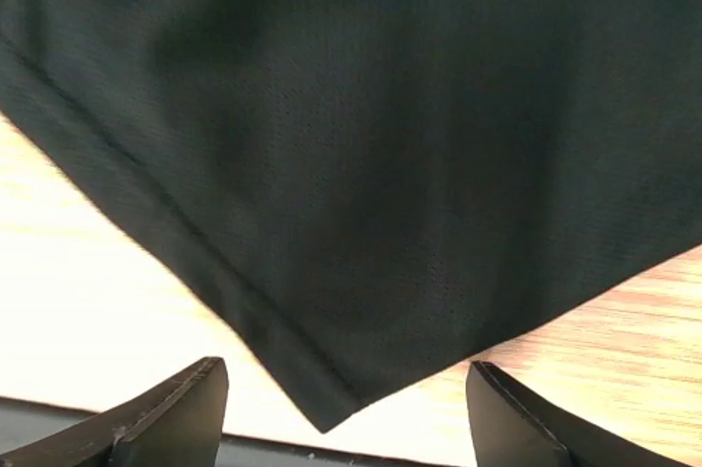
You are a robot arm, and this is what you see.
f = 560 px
Q: Distance the end effector must still advance to draw level with the black cloth t-shirt near (390,167) (cm)?
A: 2.5
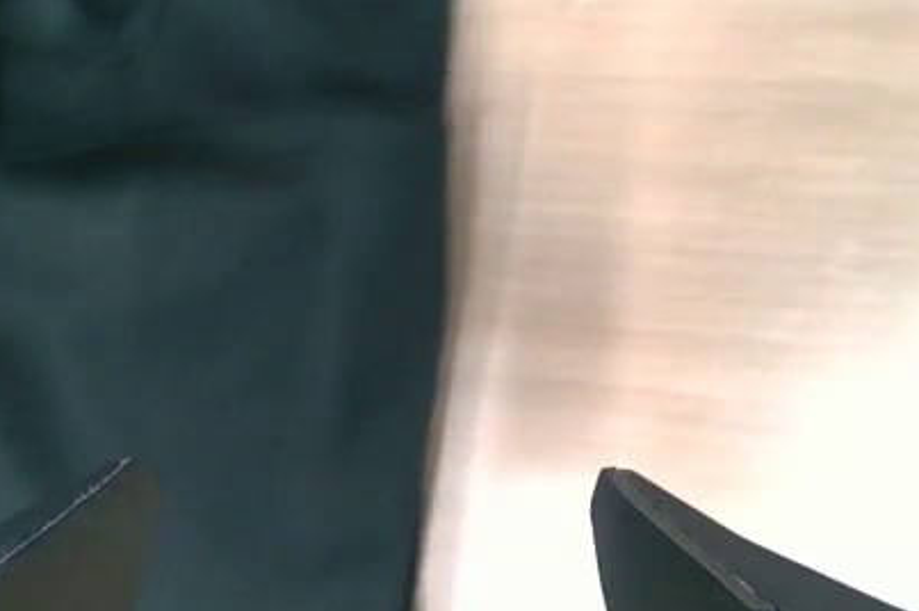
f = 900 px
Q: Distance the end effector must still advance to draw level with the black cloth near (96,142) (cm)?
A: 15.1
